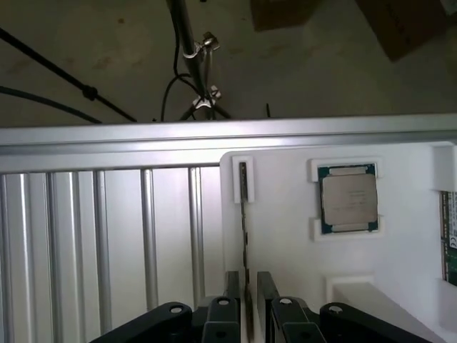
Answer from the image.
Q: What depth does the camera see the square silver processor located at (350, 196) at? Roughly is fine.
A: 21 centimetres.
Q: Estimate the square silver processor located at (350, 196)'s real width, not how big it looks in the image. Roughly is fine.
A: 4 centimetres.
